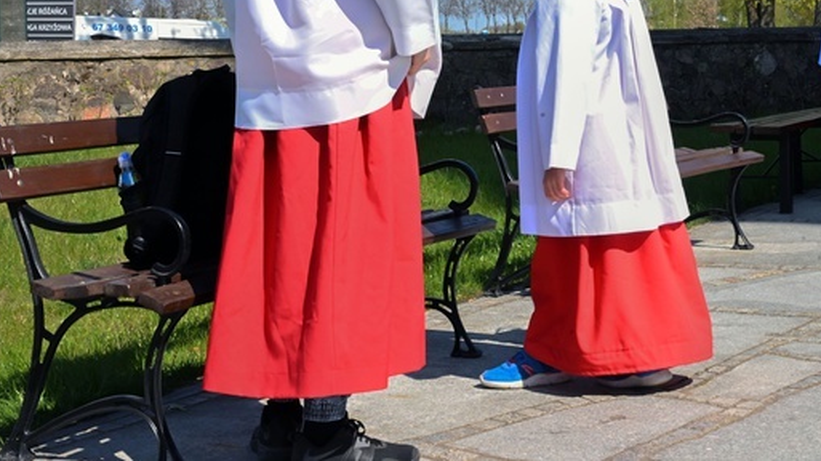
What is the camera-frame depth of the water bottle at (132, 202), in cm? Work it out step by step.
Opposite edges: (127, 151), (138, 268)
Real size across the view ≈ 34.0 cm
Apparent size = √((138 − 127)² + (268 − 151)²) = 118 px
Focal length ≈ 1380 px
Depth = focal length × real size ÷ apparent size = 1380 × 34.0 ÷ 118 = 397.6 cm
